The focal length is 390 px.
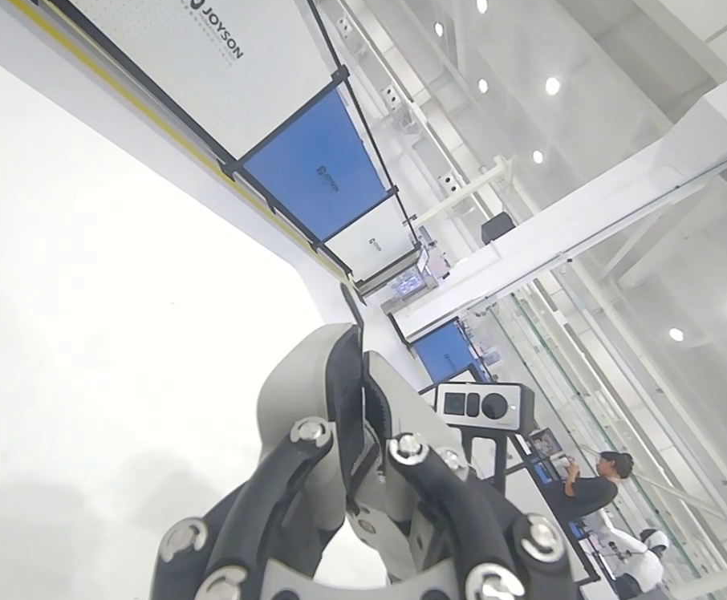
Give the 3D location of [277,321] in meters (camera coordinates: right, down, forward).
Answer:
(-0.130, 0.034, 0.546)

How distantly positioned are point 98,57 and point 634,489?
6.815m

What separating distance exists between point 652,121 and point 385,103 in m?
3.375

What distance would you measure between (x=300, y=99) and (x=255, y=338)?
2.106m

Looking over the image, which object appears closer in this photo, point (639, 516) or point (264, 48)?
point (264, 48)

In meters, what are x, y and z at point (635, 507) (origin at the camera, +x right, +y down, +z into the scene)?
(3.732, 2.824, 4.635)

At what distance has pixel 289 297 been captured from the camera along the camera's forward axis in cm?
64.3

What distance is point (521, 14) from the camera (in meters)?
4.192

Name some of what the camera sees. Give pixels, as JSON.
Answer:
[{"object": "zip tie", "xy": [351, 308]}]

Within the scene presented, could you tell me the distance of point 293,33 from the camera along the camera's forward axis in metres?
1.900

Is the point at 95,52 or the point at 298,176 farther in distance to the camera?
the point at 298,176

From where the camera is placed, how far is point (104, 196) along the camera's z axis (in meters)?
0.349

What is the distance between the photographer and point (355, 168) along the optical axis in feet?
9.435

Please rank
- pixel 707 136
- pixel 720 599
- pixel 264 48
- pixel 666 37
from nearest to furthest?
pixel 264 48 → pixel 707 136 → pixel 666 37 → pixel 720 599

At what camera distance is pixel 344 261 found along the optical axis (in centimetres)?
399.5

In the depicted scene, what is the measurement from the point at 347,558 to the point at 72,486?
0.915ft

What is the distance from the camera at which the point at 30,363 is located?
0.203 meters

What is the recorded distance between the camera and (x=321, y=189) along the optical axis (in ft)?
9.459
